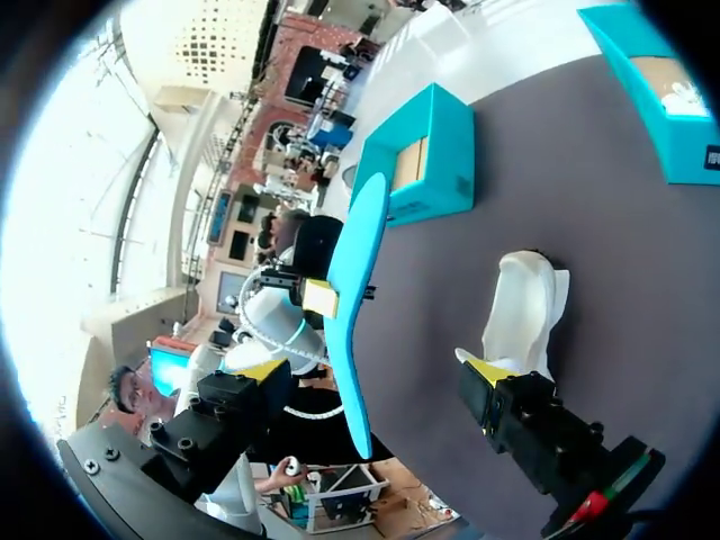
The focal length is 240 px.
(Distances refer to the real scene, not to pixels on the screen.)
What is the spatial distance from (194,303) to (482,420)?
27.135 feet

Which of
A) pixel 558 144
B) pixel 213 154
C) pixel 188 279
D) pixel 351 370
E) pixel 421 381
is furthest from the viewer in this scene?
pixel 188 279

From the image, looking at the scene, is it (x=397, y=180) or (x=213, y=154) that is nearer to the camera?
(x=397, y=180)

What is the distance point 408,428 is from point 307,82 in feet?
24.214

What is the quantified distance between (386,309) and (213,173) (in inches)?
306.00

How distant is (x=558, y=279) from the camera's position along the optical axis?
261 millimetres

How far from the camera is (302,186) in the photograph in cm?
474.7

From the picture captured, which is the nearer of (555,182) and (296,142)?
(555,182)

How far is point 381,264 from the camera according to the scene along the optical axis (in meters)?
0.756

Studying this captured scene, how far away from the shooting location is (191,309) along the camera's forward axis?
578.6 centimetres

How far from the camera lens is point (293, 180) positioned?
16.104 ft

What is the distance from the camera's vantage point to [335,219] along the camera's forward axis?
0.282 metres

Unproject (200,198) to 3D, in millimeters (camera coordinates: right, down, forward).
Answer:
(-5526, -2453, 5627)

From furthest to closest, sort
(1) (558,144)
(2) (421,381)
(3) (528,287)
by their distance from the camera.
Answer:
(2) (421,381) → (1) (558,144) → (3) (528,287)

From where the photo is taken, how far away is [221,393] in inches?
2.36

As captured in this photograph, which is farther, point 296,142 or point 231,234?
point 231,234

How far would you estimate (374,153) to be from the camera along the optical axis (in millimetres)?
729

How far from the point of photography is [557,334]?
0.872 feet

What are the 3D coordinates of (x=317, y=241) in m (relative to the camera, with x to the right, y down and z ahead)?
(-0.070, -0.042, 0.274)

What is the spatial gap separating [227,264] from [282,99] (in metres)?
5.286

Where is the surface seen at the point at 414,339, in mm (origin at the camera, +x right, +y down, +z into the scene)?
(92, 152, 557)

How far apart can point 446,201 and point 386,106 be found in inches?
130.86

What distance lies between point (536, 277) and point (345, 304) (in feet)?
0.730
